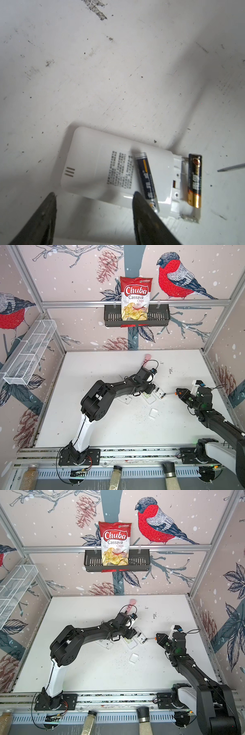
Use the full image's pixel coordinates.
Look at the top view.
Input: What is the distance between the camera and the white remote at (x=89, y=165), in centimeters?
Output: 11.5 centimeters
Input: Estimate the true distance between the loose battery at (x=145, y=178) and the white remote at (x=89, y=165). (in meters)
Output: 0.048 meters
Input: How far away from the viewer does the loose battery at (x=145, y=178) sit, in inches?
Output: 4.9 inches
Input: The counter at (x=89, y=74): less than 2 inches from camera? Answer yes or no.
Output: no
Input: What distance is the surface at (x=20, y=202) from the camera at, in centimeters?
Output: 10.3 centimeters
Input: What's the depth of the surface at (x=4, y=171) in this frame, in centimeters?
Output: 10.4 centimeters
